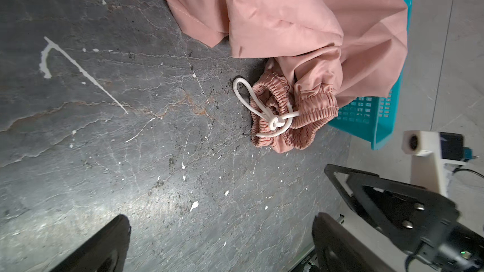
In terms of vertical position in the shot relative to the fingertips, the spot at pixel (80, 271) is further down.
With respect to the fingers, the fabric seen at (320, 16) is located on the right.
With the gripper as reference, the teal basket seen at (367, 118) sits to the right.
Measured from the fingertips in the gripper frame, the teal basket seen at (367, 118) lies 295 millimetres to the right, 76 millimetres down and 273 millimetres forward.
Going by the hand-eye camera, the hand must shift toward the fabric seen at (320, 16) up.
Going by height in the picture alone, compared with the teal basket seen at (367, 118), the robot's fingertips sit lower.
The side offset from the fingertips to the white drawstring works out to 71 millimetres to the right.
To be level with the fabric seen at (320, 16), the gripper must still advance 139 millimetres.
